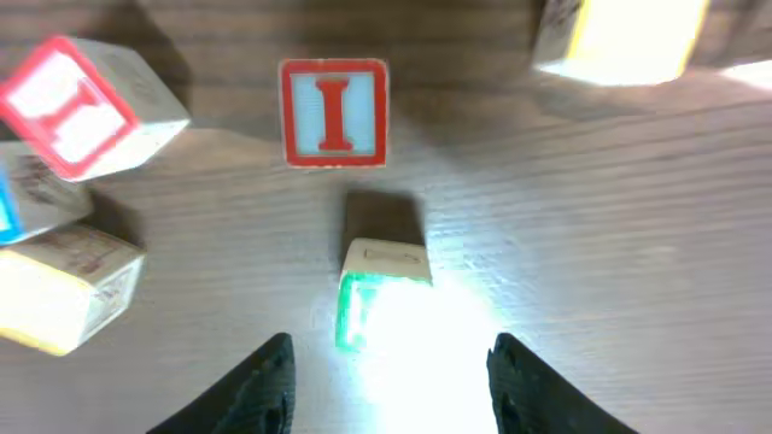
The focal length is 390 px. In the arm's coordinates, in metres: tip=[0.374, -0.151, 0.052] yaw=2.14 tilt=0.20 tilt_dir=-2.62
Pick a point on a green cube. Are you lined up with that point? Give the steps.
Green cube: pixel (376, 295)
Spot straight below the gripper: (384, 297)
Offset right in the picture ≈ -0.002 m
Offset up in the picture ≈ 0.000 m
Picture right, in the arm's axes = (cos(yaw), sin(yaw)) = (cos(2.14), sin(2.14)) = (-0.539, 0.842)
Picture up, in the arm's axes = (-sin(yaw), cos(yaw)) = (-0.842, -0.539)
Move = offset right * picture right + offset up * picture up = -0.002 * (-0.539, 0.842) + 0.000 * (-0.842, -0.539) = (0.001, -0.002) m
Target = tip + move = (0.374, -0.151) + (0.001, -0.002) = (0.375, -0.153) m
Length of the move = sqrt(0.001^2 + (-0.002)^2) = 0.002 m
Lined up (within 0.02 m)? 0.002 < 0.02, so yes
